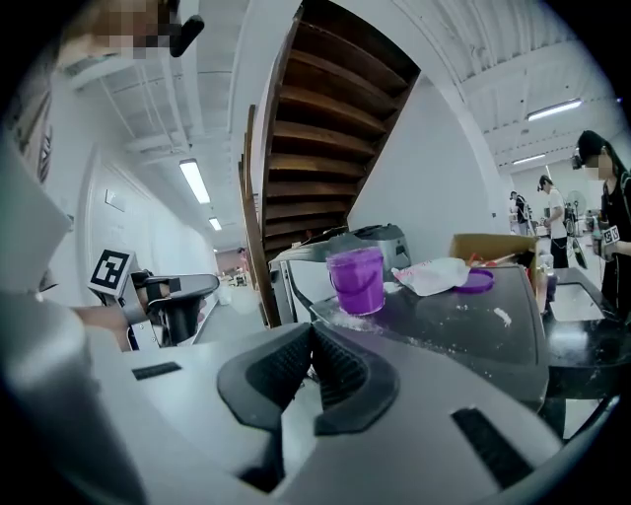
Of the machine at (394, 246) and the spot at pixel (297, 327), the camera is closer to the spot at pixel (297, 327).
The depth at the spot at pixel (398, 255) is 124 centimetres.
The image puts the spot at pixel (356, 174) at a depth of 159 centimetres.
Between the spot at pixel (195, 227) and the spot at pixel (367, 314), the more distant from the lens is the spot at pixel (195, 227).
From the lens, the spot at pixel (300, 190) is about 148 centimetres away.
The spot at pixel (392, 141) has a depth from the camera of 126 centimetres.
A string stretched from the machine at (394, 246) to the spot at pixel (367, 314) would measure 103 centimetres.
